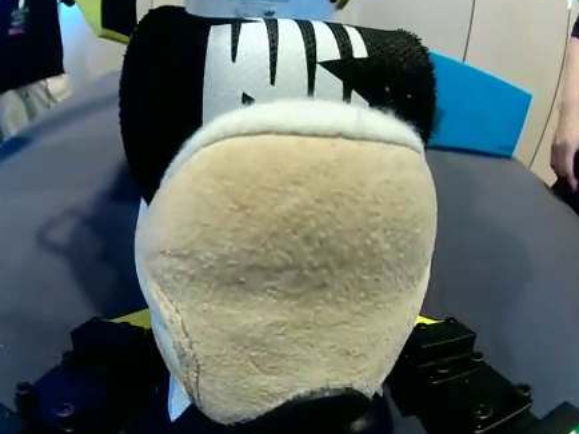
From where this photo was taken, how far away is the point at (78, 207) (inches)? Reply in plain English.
The estimated depth of the point at (78, 207) from the camera is 7.3 inches.
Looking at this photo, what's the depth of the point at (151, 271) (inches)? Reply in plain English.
The camera sees the point at (151, 271) at a depth of 2.2 inches.
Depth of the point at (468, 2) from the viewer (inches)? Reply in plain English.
Relative to the camera, the point at (468, 2) sits at a depth of 46.0 inches.
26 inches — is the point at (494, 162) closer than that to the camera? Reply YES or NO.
YES
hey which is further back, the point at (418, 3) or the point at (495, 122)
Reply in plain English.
In this photo, of the point at (418, 3) and the point at (495, 122), the more distant one is the point at (418, 3).
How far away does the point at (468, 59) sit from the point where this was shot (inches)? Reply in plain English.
The camera's distance to the point at (468, 59) comes out to 56.5 inches.
